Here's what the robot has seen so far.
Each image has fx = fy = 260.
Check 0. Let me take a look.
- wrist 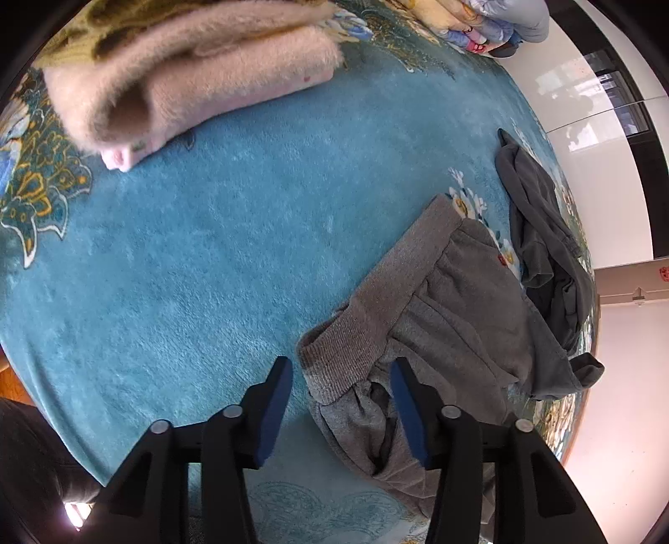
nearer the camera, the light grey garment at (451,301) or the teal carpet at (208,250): The teal carpet.
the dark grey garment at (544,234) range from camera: 32.7 cm.
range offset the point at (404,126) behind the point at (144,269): 13.8 cm.
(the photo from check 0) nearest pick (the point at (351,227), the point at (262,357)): The point at (262,357).
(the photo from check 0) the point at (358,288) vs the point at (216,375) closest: The point at (216,375).
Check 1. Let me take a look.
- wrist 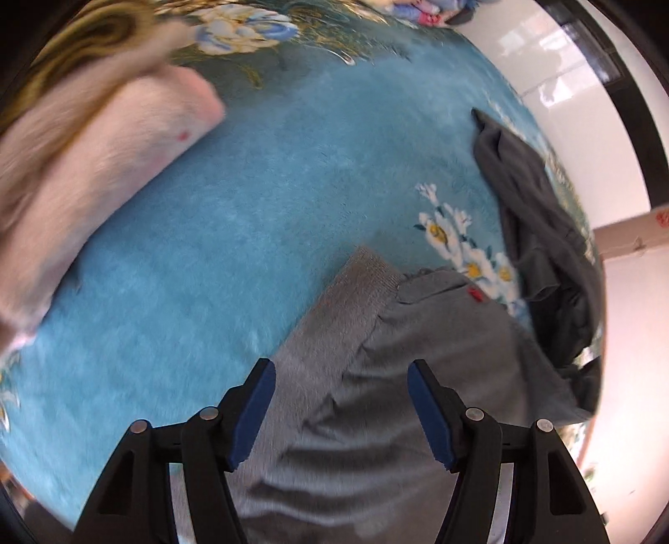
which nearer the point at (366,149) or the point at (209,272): The point at (209,272).
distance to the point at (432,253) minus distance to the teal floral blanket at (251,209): 7.8 cm.
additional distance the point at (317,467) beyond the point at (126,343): 3.1 cm.
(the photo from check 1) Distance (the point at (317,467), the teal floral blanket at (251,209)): 18.0 cm.
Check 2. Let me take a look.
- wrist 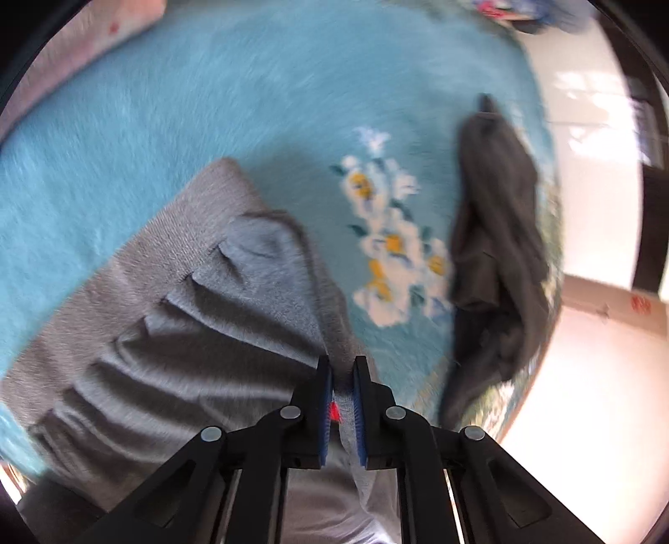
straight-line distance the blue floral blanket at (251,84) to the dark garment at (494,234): 29.5 cm.
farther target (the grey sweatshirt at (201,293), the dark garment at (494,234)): The dark garment.
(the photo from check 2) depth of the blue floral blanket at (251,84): 13.2 cm.
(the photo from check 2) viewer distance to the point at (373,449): 6.5 cm.
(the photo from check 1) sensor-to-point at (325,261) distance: 18.1 cm.
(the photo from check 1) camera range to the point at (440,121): 30.0 cm.
